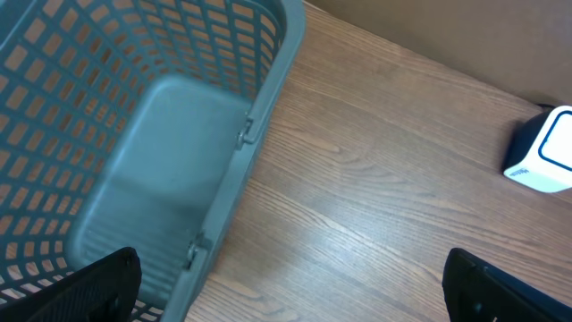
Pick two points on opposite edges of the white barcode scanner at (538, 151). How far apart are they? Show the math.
Actual size ≈ 12.9 cm
Endpoints: (538, 115), (538, 190)
Size in pixels = 190 − 115 = 75 px
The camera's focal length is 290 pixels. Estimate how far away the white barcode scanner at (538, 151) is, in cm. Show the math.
Distance from the camera = focal length × actual size / size in pixels = 290 × 12.9 / 75 = 49.9 cm
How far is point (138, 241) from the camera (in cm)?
47.2
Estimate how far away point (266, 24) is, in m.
0.309
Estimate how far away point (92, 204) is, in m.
0.479
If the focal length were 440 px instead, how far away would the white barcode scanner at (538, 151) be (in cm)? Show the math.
Distance from the camera = focal length × actual size / size in pixels = 440 × 12.9 / 75 = 75.7 cm
